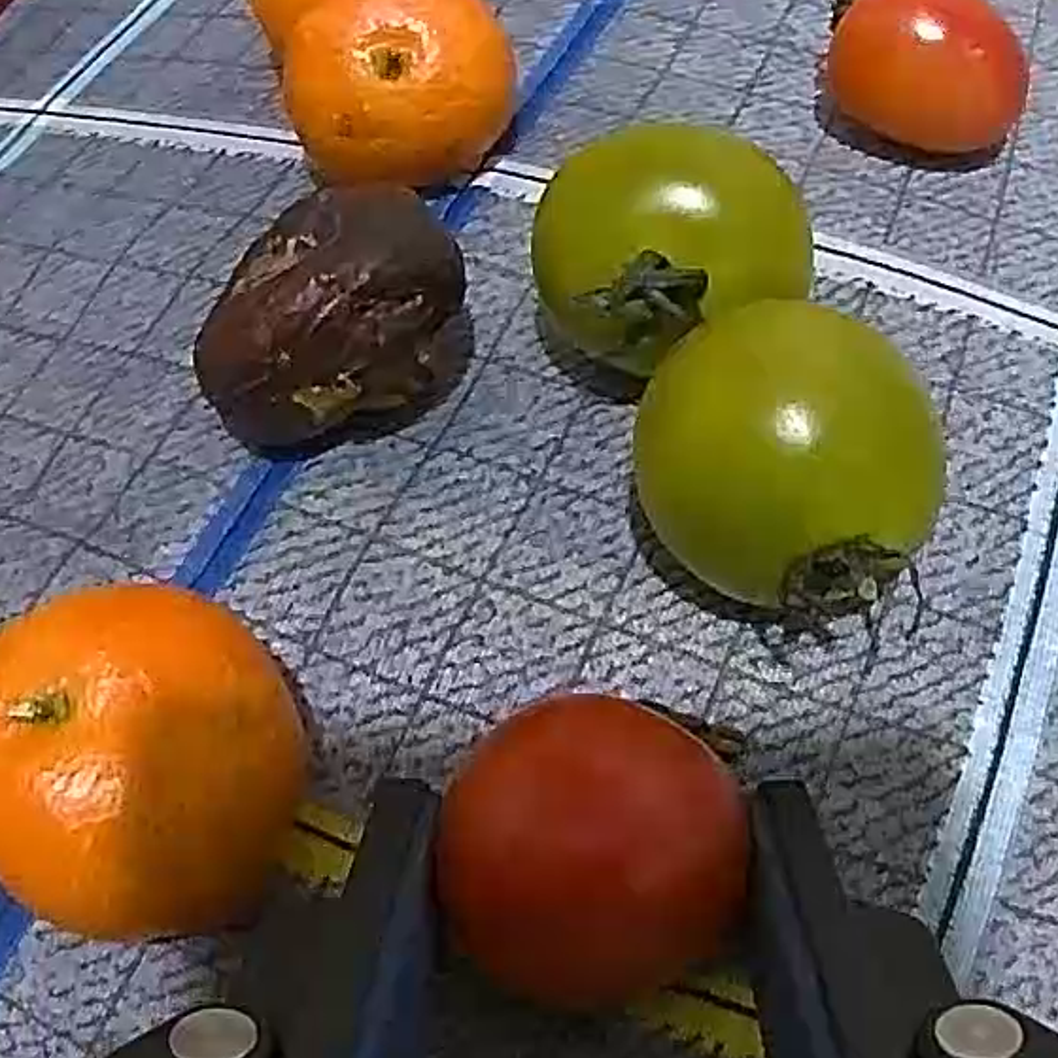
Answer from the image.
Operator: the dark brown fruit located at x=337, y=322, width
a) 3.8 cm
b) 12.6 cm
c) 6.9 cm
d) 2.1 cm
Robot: a
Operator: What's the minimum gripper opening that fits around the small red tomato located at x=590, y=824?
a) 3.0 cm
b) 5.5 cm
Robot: a
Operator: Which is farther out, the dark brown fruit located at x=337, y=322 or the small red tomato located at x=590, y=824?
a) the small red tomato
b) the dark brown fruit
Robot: b
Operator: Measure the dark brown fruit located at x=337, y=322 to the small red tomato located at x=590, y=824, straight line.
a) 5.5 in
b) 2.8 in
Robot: b
